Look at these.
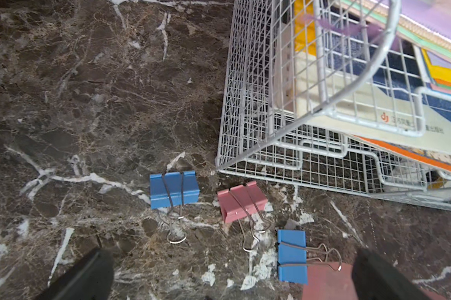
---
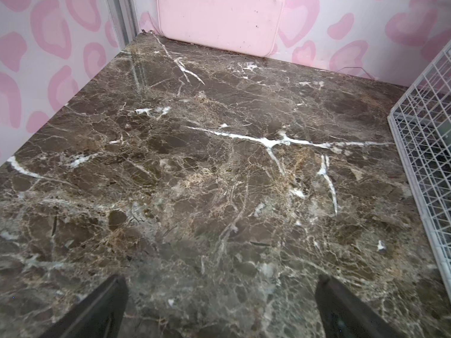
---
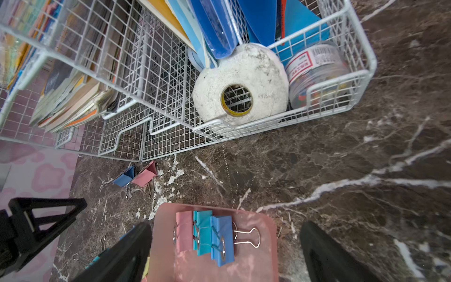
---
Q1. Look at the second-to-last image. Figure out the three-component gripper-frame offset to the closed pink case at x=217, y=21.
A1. Left by 0.7 cm / up by 14.7 cm / forward by 34.2 cm.

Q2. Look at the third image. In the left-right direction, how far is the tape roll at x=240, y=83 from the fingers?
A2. Right by 1.8 cm.

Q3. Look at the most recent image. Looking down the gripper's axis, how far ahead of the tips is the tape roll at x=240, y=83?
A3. About 13.1 cm.

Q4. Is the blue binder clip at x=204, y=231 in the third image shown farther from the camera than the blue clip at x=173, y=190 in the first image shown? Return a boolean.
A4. False

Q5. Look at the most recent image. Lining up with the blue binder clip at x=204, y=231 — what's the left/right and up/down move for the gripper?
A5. Left by 2.7 cm / down by 11.3 cm.

